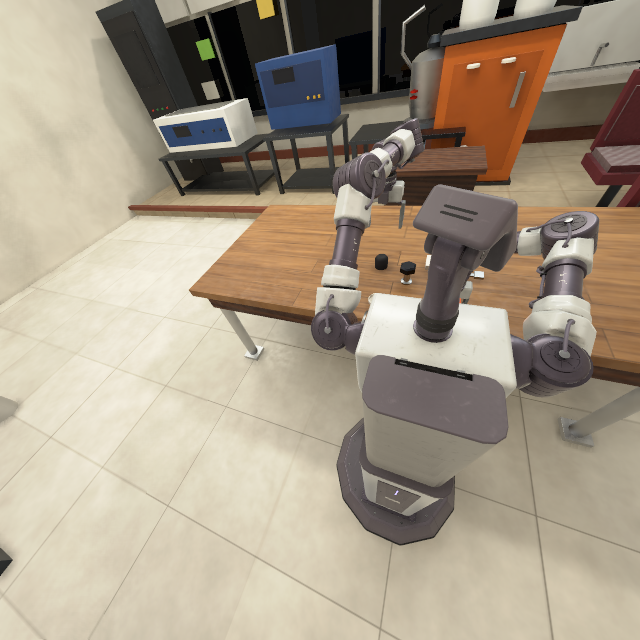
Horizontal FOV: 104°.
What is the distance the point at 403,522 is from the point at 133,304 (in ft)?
10.249

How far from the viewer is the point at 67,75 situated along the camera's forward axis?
3.412 metres

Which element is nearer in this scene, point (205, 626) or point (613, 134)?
point (205, 626)

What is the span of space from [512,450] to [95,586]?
224.5cm

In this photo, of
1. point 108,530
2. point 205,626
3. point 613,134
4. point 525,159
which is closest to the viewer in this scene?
point 205,626

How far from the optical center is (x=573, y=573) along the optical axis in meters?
1.023

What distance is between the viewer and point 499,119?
2.542m

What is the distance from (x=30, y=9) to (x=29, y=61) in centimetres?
58.4

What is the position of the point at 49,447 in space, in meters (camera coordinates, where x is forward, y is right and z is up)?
(1.770, -1.934, -0.912)

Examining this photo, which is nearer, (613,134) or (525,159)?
(613,134)

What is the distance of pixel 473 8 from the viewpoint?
2198 mm

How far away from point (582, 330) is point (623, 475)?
1.448m

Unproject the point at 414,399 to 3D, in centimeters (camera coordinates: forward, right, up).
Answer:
(33.5, 12.8, -10.8)

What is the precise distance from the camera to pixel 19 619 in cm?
120.0

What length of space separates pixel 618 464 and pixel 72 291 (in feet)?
16.709

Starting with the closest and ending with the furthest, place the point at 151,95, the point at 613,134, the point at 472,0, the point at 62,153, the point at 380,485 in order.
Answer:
the point at 380,485 < the point at 613,134 < the point at 472,0 < the point at 62,153 < the point at 151,95

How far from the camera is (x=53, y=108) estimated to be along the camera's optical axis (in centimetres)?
334.1

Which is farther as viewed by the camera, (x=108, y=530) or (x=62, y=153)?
(x=62, y=153)

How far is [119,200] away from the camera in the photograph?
166.21 inches

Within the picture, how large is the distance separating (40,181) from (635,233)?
5879 mm

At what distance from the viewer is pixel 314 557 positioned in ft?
3.864

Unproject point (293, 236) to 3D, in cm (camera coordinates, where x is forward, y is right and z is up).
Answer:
(165.8, -17.7, 55.9)

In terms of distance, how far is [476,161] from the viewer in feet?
7.135
